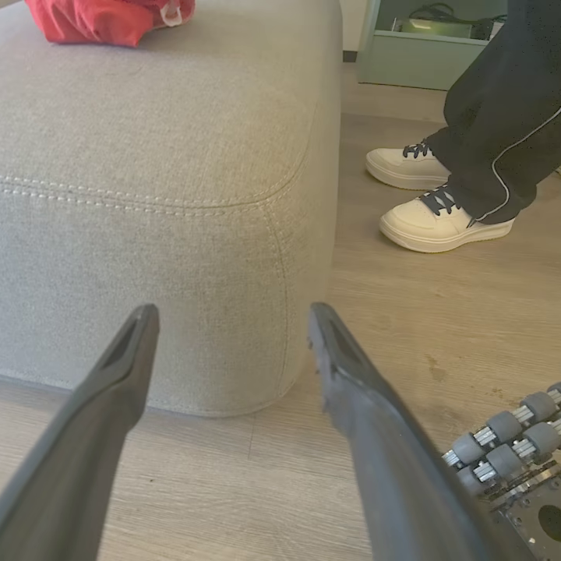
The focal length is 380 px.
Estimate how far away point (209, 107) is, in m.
0.291
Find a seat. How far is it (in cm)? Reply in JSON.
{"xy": [60, 156], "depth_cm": 25.8}
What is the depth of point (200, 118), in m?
0.281
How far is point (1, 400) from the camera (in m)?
0.493
